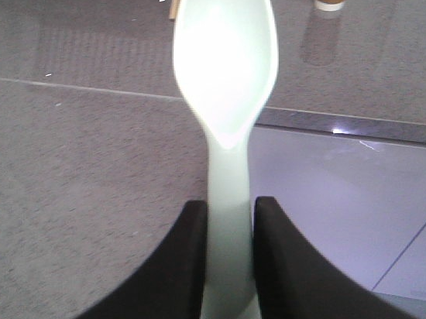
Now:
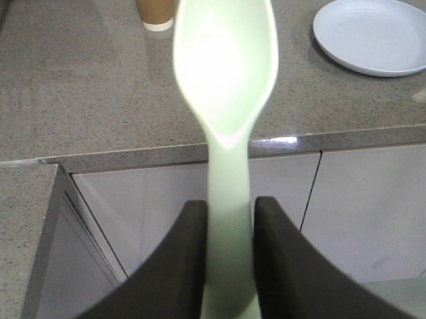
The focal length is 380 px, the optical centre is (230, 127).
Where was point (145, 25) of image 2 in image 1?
[316, 3]
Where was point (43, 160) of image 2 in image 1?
hidden
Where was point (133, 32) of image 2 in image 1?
[304, 9]
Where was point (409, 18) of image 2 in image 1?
out of view
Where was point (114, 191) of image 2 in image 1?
[267, 148]
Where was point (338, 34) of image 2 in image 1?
out of view
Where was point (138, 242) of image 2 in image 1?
hidden
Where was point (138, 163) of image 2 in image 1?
[303, 126]
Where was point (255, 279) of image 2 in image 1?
on the gripper
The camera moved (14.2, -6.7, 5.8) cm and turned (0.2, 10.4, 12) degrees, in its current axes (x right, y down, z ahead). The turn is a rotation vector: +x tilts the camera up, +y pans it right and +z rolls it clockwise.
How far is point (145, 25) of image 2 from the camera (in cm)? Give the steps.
Same point in image 1: (316, 3)
Lens distortion: small
With the camera's turn undone = (316, 3) rotated by (-0.2, -10.4, -12) degrees = (219, -1)
Parallax in x = 219 - 145 = 74 px
Pixels from centre = 219 - 230 = -11 px
Depth = (focal length · move right - pixels from centre · move ahead) / parallax = (380 · 14.2 - (-11) · 5.8) / 74 = (5396 - (-63.8)) / 74 = 5459.8 / 74 = 73.8 cm
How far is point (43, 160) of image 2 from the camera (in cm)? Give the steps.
Same point in image 1: hidden, so can't triangulate
Depth ≈ 53.9 cm
